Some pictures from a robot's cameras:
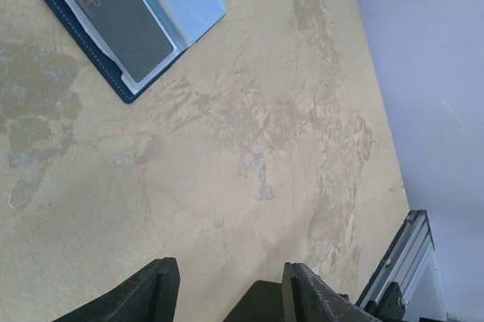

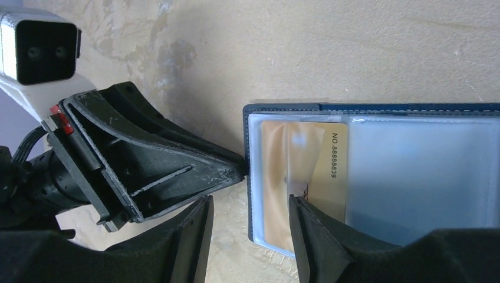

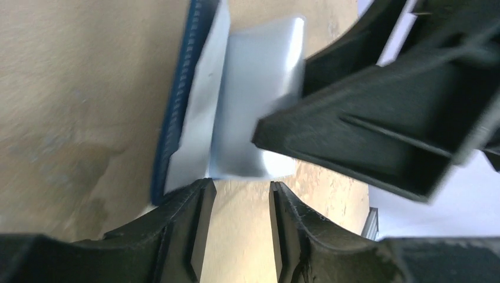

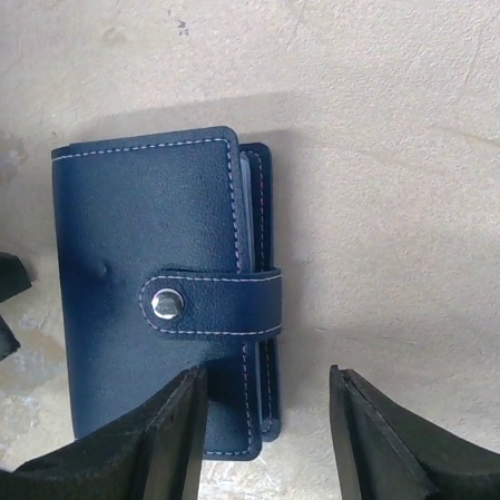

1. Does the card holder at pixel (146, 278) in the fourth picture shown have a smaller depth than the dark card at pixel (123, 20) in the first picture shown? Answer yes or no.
Yes.
